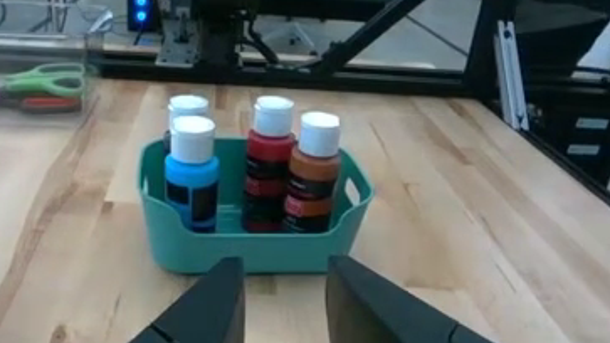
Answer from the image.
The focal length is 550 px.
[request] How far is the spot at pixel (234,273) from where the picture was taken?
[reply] about 9.5 centimetres
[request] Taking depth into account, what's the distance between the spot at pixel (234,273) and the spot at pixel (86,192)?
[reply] about 37.9 centimetres
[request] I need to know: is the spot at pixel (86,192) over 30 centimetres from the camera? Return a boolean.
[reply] true
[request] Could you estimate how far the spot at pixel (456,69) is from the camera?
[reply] about 83.5 centimetres
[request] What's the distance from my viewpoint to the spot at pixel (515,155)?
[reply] about 61.8 centimetres
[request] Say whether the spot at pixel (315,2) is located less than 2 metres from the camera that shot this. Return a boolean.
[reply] true
